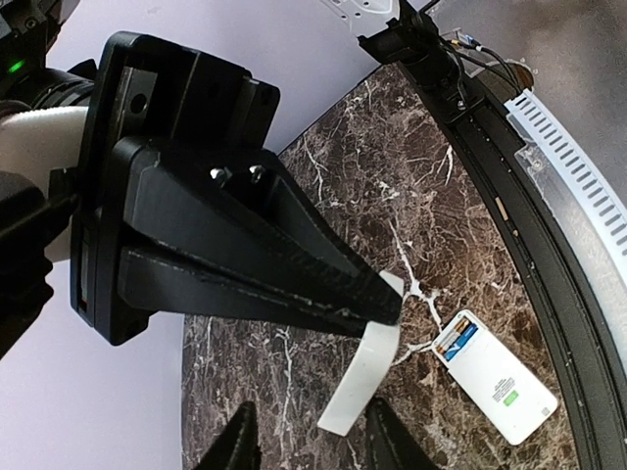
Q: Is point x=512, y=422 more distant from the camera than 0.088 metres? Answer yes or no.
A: Yes.
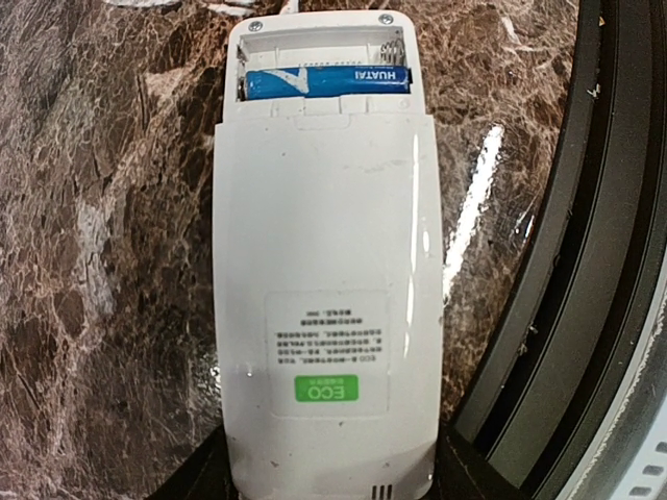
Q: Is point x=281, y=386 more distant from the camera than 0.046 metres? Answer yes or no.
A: Yes.
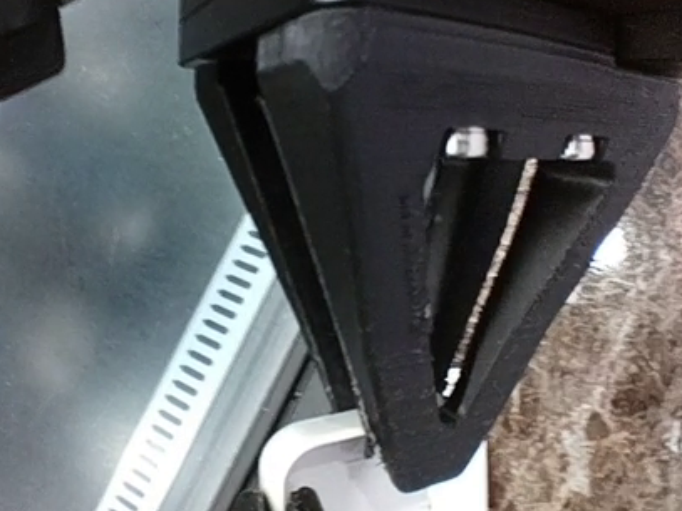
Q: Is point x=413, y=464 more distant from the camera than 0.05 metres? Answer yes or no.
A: Yes.
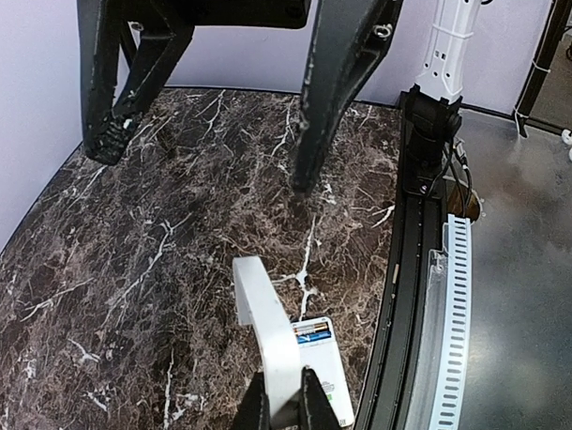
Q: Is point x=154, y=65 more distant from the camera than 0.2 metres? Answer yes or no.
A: No.
